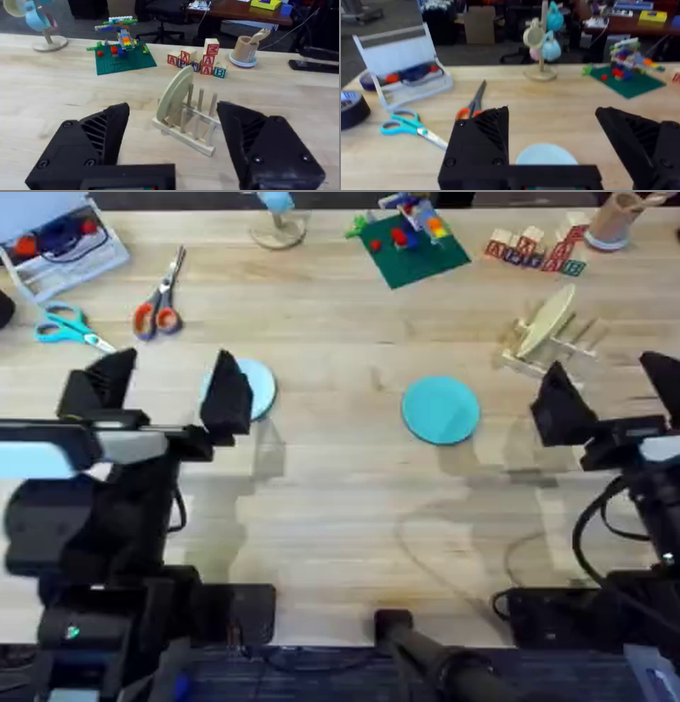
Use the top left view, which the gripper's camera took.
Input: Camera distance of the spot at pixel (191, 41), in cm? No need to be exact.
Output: 254 centimeters.
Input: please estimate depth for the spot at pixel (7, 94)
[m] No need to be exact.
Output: 0.43 meters.
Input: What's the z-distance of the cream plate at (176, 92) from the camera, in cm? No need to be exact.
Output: 32 centimeters.
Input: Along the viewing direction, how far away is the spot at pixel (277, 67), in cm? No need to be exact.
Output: 56 centimeters.
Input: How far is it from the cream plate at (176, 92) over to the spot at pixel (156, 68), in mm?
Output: 227 millimeters.
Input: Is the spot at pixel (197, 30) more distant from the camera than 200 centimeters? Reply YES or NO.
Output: YES.
